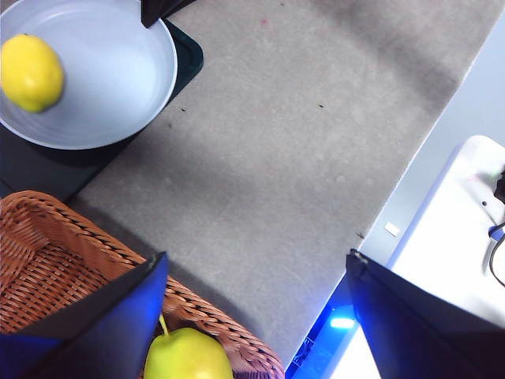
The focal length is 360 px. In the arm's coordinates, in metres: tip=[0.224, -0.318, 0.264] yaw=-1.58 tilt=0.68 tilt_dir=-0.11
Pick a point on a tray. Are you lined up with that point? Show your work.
Tray: at (32, 170)
Spot straight below the gripper: (238, 291)
Error right in the image ≈ -0.218 m
Error up in the image ≈ 0.123 m
Image right, in the arm's axes = (cos(yaw), sin(yaw)) = (cos(-1.58), sin(-1.58)) = (-0.009, -1.000)
Image up, in the arm's axes = (-sin(yaw), cos(yaw)) = (1.000, -0.009)
Move = error right × image right + error up × image up = -0.218 × (-0.009, -1.000) + 0.123 × (1.000, -0.009) = (0.125, 0.217) m
Target = tip + move = (0.224, -0.318) + (0.125, 0.217) = (0.349, -0.101) m
Distance to move = √(0.125² + 0.217²) = 0.250 m
Lined up (within 0.02 m)? 0.250 ≥ 0.02, so no
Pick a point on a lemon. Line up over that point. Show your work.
Lemon: at (32, 72)
Spot straight below the gripper: (238, 291)
Error right in the image ≈ -0.206 m
Error up in the image ≈ 0.204 m
Image right, in the arm's axes = (cos(yaw), sin(yaw)) = (cos(-1.58), sin(-1.58)) = (-0.009, -1.000)
Image up, in the arm's axes = (-sin(yaw), cos(yaw)) = (1.000, -0.009)
Move = error right × image right + error up × image up = -0.206 × (-0.009, -1.000) + 0.204 × (1.000, -0.009) = (0.206, 0.204) m
Target = tip + move = (0.224, -0.318) + (0.206, 0.204) = (0.430, -0.114) m
Distance to move = √(0.206² + 0.204²) = 0.290 m
Lined up before moving (within 0.02 m)? 0.290 ≥ 0.02, so no
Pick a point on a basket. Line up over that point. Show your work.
Basket: at (55, 260)
Spot straight below the gripper: (238, 291)
Error right in the image ≈ -0.182 m
Error up in the image ≈ 0.030 m
Image right, in the arm's axes = (cos(yaw), sin(yaw)) = (cos(-1.58), sin(-1.58)) = (-0.009, -1.000)
Image up, in the arm's axes = (-sin(yaw), cos(yaw)) = (1.000, -0.009)
Move = error right × image right + error up × image up = -0.182 × (-0.009, -1.000) + 0.030 × (1.000, -0.009) = (0.032, 0.182) m
Target = tip + move = (0.224, -0.318) + (0.032, 0.182) = (0.256, -0.136) m
Distance to move = √(0.032² + 0.182²) = 0.185 m
Lined up before moving (within 0.02 m)? 0.185 ≥ 0.02, so no
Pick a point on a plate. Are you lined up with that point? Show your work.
Plate: at (118, 70)
Spot straight below the gripper: (238, 291)
Error right in the image ≈ -0.143 m
Error up in the image ≈ 0.248 m
Image right, in the arm's axes = (cos(yaw), sin(yaw)) = (cos(-1.58), sin(-1.58)) = (-0.009, -1.000)
Image up, in the arm's axes = (-sin(yaw), cos(yaw)) = (1.000, -0.009)
Move = error right × image right + error up × image up = -0.143 × (-0.009, -1.000) + 0.248 × (1.000, -0.009) = (0.249, 0.141) m
Target = tip + move = (0.224, -0.318) + (0.249, 0.141) = (0.473, -0.177) m
Distance to move = √(0.249² + 0.141²) = 0.286 m
Lined up (within 0.02 m)? 0.286 ≥ 0.02, so no
